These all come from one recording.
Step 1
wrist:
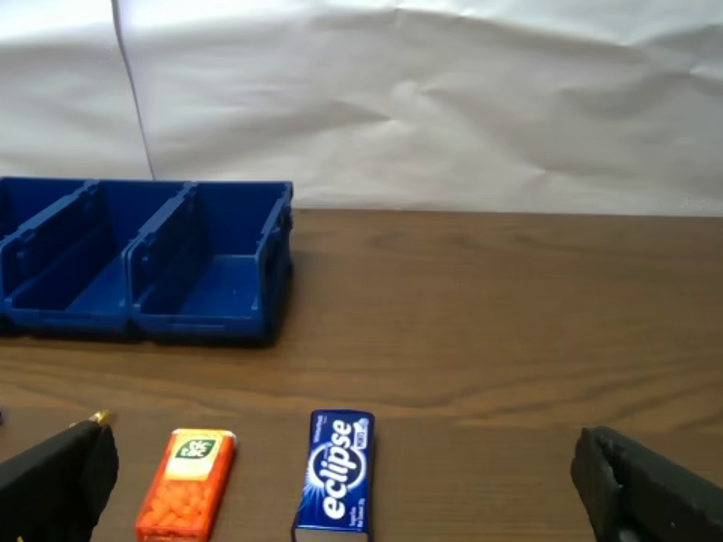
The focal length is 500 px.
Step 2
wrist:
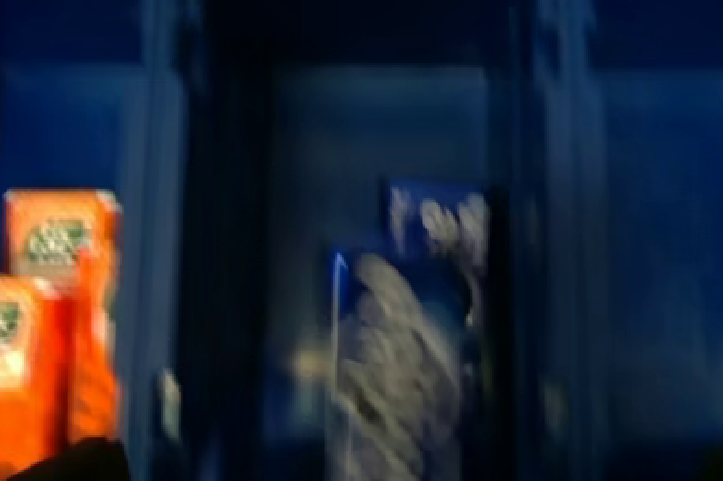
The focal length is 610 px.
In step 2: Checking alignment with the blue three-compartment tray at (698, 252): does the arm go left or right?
right
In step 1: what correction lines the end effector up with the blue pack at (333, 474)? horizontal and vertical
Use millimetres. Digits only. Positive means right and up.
-10, -134
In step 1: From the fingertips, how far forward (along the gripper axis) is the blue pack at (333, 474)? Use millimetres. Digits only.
99
